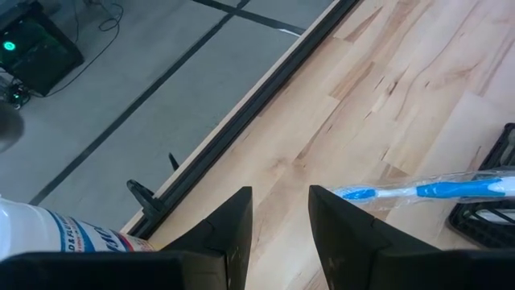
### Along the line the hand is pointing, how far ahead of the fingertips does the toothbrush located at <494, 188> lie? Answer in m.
0.068m

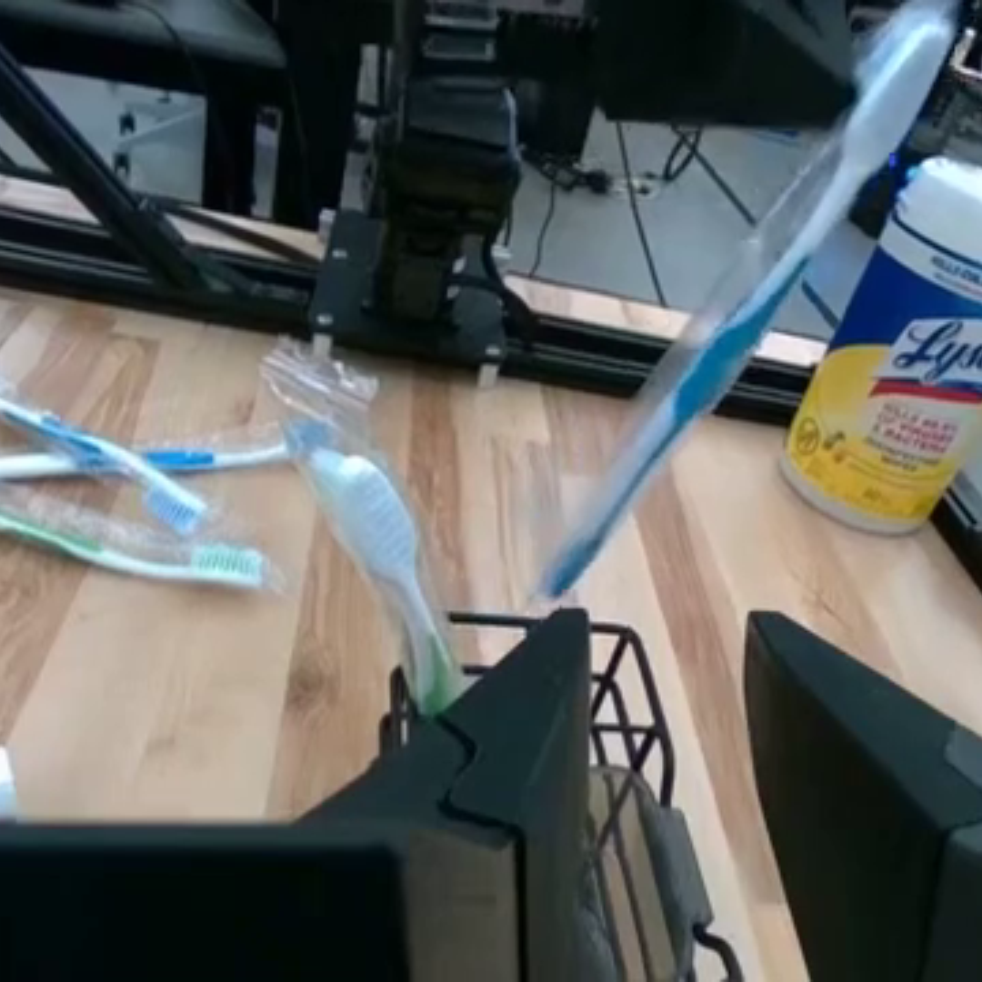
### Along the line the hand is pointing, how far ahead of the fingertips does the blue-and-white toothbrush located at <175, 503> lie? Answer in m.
0.290m

